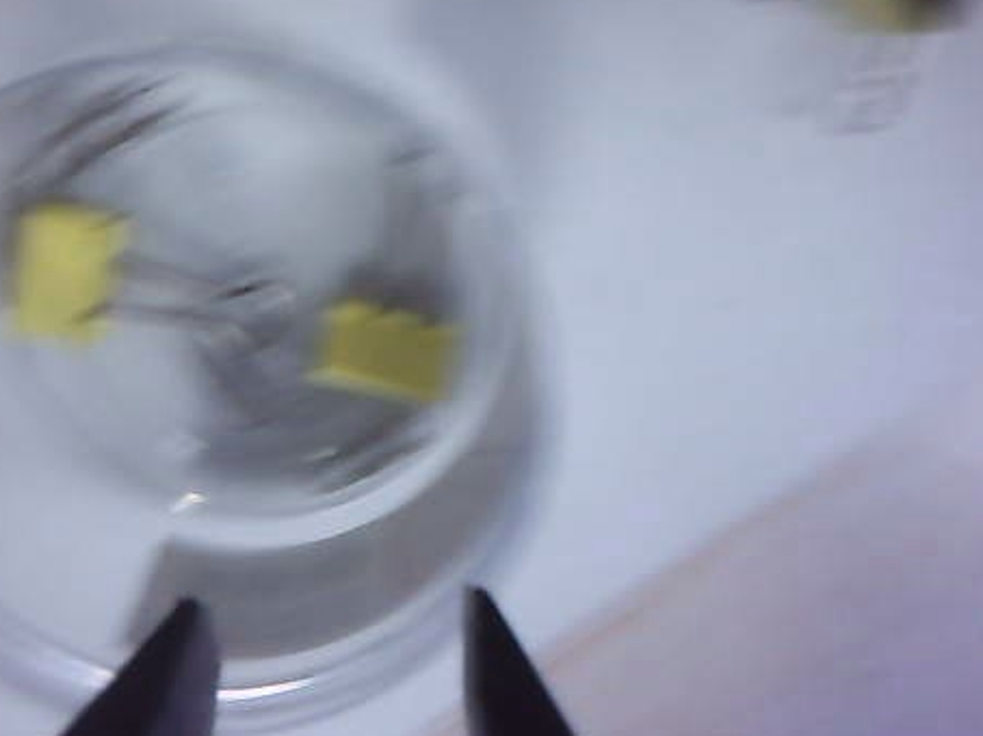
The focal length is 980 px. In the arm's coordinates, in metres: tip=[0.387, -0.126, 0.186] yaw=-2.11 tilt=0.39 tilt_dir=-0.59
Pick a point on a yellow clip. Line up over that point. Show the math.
Yellow clip: pixel (63, 276)
Spot straight below the gripper: (377, 366)
Offset right in the picture: about -0.058 m
Offset up in the picture: about 0.018 m
Picture right, in the arm's axes = (cos(yaw), sin(yaw)) = (cos(-2.11), sin(-2.11)) = (-0.513, -0.858)
Picture up, in the arm's axes = (-sin(yaw), cos(yaw)) = (0.858, -0.513)
Move = offset right * picture right + offset up * picture up = -0.058 * (-0.513, -0.858) + 0.018 * (0.858, -0.513) = (0.045, 0.041) m
Target = tip + move = (0.387, -0.126) + (0.045, 0.041) = (0.432, -0.085) m
Length of the move = sqrt(0.045^2 + 0.041^2) = 0.061 m
Lined up already (within 0.02 m)? 0.061 >= 0.02, so no
